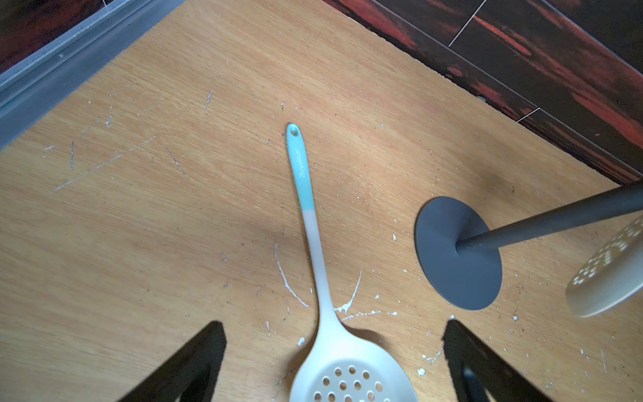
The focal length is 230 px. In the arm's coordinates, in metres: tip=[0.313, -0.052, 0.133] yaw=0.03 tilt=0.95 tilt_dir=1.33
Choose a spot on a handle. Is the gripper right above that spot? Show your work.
Handle: pixel (298, 154)
Where the gripper would land: (280, 322)
Error right in the picture ≈ 0.003 m
Error up in the picture ≈ 0.163 m
Picture right, in the arm's axes = (cos(yaw), sin(yaw)) = (cos(0.03), sin(0.03)) = (1.000, 0.030)
Picture up, in the arm's axes = (-sin(yaw), cos(yaw)) = (-0.030, 1.000)
Move = error right × picture right + error up × picture up = 0.003 × (1.000, 0.030) + 0.163 × (-0.030, 1.000) = (-0.002, 0.163) m
New position = tip + move = (0.313, -0.052) + (-0.002, 0.163) = (0.311, 0.111) m
Length of the move = √((-0.002)² + 0.163²) = 0.163 m
Lined up (within 0.02 m)? 0.163 ≥ 0.02, so no
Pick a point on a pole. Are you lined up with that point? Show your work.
Pole: pixel (534, 226)
Where the gripper would land: (280, 322)
Error right in the picture ≈ 0.218 m
Error up in the picture ≈ 0.077 m
Picture right, in the arm's axes = (cos(yaw), sin(yaw)) = (cos(0.03), sin(0.03)) = (1.000, 0.030)
Picture up, in the arm's axes = (-sin(yaw), cos(yaw)) = (-0.030, 1.000)
Move = error right × picture right + error up × picture up = 0.218 × (1.000, 0.030) + 0.077 × (-0.030, 1.000) = (0.216, 0.084) m
New position = tip + move = (0.313, -0.052) + (0.216, 0.084) = (0.529, 0.032) m
Length of the move = √(0.216² + 0.084²) = 0.232 m
Lined up (within 0.02 m)? 0.232 ≥ 0.02, so no
